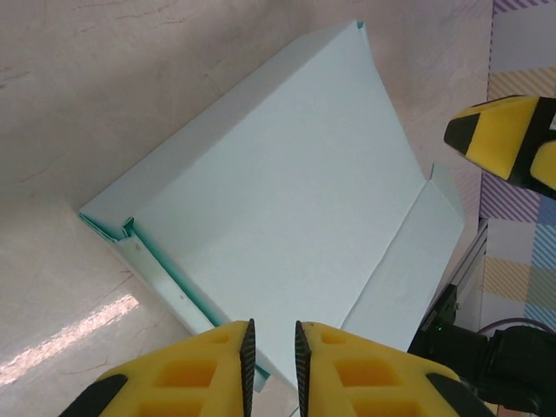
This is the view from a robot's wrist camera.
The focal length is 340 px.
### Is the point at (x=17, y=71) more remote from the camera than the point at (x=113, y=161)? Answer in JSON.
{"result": false}

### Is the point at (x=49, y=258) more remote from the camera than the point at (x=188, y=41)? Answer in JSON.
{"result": false}

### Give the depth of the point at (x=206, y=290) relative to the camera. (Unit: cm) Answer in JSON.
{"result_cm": 11.3}

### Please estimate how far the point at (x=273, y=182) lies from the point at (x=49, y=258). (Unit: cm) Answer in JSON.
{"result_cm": 8.5}

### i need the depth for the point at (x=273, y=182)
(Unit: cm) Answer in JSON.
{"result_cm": 13.1}

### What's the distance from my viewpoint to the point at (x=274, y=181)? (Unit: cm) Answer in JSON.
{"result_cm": 13.1}

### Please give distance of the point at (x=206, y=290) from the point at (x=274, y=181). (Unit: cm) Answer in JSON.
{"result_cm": 4.8}

